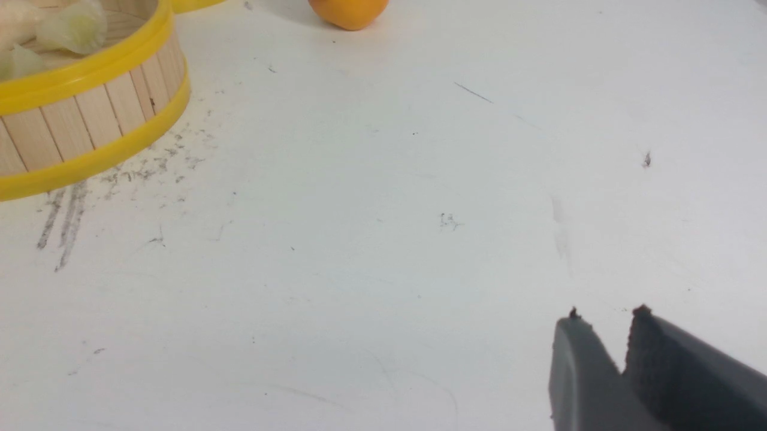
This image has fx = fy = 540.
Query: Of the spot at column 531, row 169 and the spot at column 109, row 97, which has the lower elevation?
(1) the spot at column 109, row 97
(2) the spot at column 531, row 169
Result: 2
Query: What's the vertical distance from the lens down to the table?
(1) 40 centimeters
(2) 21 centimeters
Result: 2
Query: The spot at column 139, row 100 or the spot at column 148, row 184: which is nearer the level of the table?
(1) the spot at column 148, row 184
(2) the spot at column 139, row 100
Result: 1
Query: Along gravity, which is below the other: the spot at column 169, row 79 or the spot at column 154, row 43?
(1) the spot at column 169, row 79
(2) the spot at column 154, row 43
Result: 1
